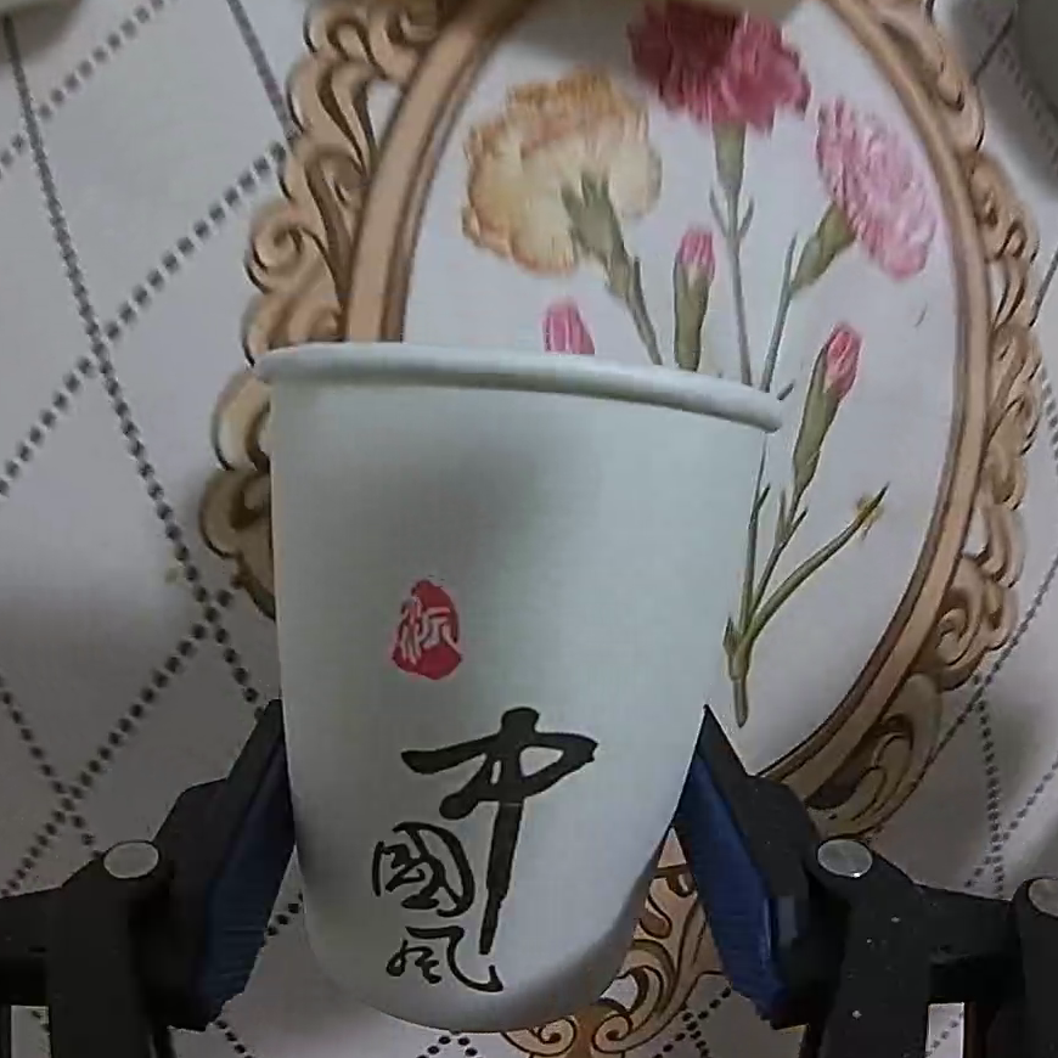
**Question:** i need the depth for the white paper cup at x=508, y=545
a. 1.3 in
b. 2.9 in
c. 6.4 in
**Answer:** b

**Question:** What's the actual width across the white paper cup at x=508, y=545?
a. 1.1 in
b. 2.1 in
**Answer:** b

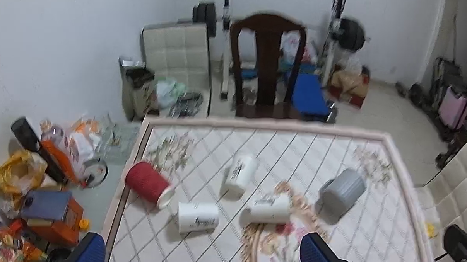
**Question:** i need the depth for the white paper cup at x=194, y=215
a. 57.6 in
b. 33.8 in
c. 19.8 in
d. 98.1 in
**Answer:** c

